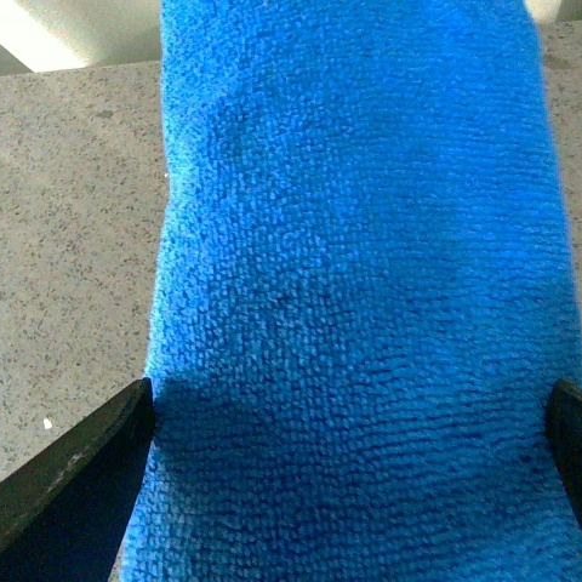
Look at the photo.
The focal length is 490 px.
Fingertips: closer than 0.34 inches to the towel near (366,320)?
nope
